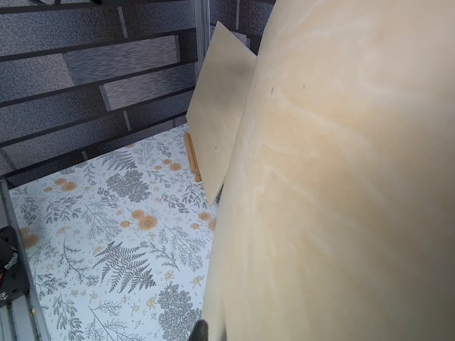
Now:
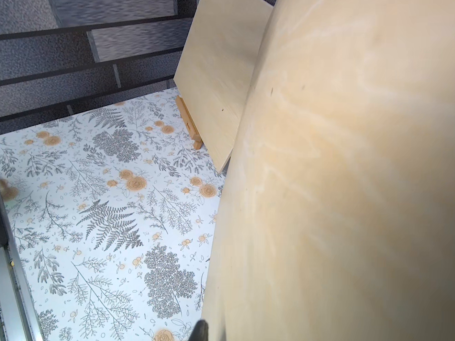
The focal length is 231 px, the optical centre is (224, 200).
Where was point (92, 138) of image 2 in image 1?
[106, 181]
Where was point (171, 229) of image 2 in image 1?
[182, 267]
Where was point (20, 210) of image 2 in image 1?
[40, 257]
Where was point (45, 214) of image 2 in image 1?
[63, 259]
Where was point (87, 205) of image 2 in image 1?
[102, 247]
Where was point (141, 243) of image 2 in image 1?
[154, 283]
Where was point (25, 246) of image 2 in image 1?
[45, 293]
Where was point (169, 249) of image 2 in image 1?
[181, 288]
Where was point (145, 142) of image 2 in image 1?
[154, 181]
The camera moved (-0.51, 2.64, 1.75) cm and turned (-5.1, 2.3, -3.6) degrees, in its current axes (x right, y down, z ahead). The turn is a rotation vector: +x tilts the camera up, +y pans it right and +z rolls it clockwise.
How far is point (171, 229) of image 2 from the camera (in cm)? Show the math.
Match in image 1: (182, 267)
Lens distortion: small, but non-square pixels can throw off triangulation
Estimated depth ≈ 49.1 cm
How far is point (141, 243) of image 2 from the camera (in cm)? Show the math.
Match in image 1: (154, 283)
Lens distortion: small, but non-square pixels can throw off triangulation
Estimated depth ≈ 46.5 cm
